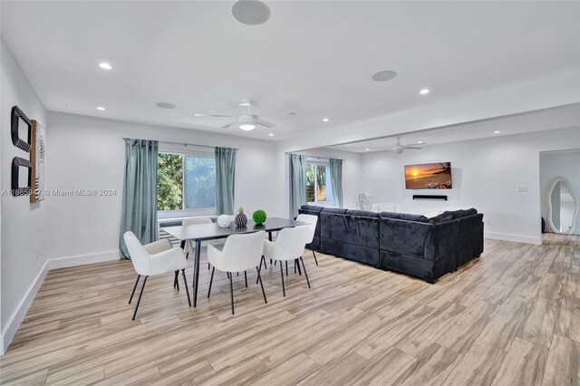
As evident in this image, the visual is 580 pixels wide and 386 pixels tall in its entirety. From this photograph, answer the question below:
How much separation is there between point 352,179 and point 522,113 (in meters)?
5.84

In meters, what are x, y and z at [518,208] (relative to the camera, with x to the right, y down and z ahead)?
(5.16, 0.36, 5.93)

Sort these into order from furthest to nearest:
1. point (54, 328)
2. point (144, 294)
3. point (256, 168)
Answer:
point (256, 168) → point (144, 294) → point (54, 328)

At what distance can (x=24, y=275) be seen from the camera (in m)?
2.76

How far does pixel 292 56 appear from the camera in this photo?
240 cm

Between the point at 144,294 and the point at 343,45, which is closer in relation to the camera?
the point at 343,45

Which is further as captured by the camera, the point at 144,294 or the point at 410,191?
the point at 410,191

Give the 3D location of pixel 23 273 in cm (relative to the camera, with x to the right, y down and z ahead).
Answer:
(-274, 82, 270)

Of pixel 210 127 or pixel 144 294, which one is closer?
pixel 144 294

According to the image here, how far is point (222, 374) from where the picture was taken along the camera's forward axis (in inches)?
72.7

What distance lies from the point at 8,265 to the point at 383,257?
14.0 feet

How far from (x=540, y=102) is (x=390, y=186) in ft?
18.2

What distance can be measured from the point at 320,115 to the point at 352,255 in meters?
2.43

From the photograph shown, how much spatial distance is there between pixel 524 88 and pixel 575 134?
381 cm

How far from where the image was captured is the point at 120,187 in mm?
4734

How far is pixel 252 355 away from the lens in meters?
2.05

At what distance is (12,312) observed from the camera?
2.31 metres

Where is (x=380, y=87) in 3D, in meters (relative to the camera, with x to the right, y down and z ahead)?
(1.08, -1.26, 3.14)

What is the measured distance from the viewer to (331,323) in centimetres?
254

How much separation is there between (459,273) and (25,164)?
5.58 m

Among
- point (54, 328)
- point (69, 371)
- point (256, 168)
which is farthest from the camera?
point (256, 168)

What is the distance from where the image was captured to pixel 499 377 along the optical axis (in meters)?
1.81

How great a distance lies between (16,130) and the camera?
238cm
